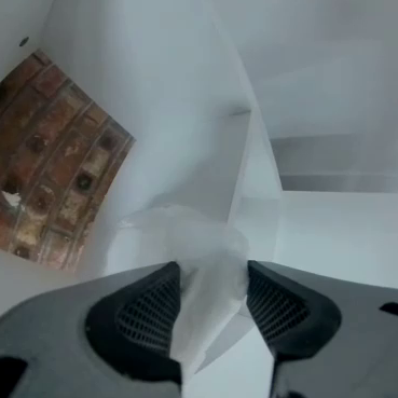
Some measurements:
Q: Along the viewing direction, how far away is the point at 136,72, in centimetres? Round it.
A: The point at 136,72 sits about 16 centimetres away.
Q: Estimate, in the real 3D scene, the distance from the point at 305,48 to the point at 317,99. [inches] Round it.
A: About 7 inches, straight-line.
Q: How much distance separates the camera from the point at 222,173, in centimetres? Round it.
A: Somewhere near 15 centimetres.
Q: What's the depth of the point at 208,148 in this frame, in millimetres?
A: Maybe 176 millimetres.
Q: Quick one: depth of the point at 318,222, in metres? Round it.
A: Roughly 0.32 metres.
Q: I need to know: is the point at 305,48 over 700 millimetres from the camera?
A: No
